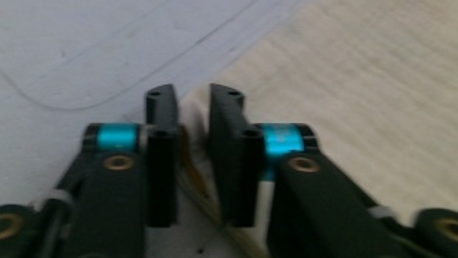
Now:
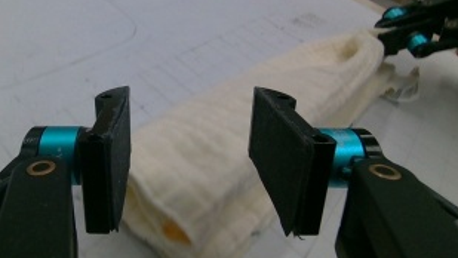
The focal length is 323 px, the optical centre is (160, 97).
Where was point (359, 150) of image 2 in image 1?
on the gripper
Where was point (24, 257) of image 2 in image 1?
on the gripper
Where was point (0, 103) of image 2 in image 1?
hidden
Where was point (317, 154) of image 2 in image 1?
on the gripper
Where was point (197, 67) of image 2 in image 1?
[390, 28]
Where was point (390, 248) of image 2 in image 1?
on the gripper
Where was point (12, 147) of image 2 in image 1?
hidden
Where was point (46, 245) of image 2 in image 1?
on the gripper
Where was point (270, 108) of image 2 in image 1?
on the gripper
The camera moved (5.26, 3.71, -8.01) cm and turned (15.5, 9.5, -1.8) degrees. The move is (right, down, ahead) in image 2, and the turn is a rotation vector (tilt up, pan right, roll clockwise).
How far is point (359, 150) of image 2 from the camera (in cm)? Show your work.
In image 1: it moves with the camera, so can't triangulate
Estimated depth ≈ 7.5 cm
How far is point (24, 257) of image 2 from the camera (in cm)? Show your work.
In image 1: it moves with the camera, so can't triangulate
Estimated depth ≈ 4.7 cm
